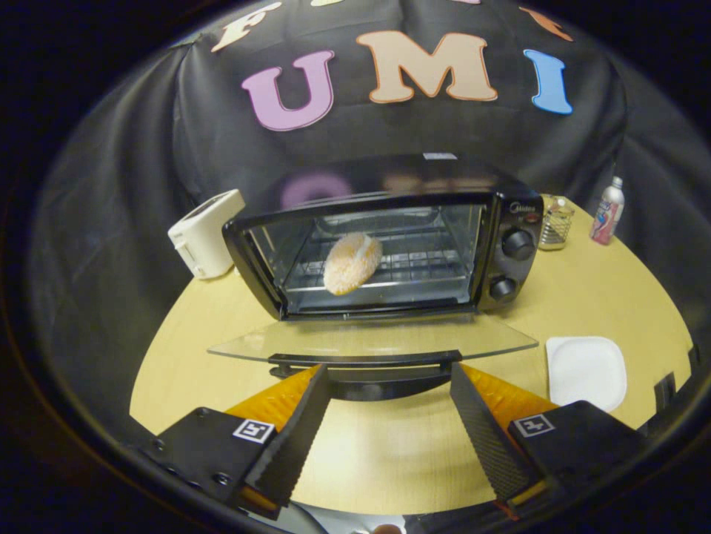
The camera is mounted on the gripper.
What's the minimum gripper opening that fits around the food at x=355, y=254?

5.6 centimeters

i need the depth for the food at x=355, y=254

26.6 centimeters

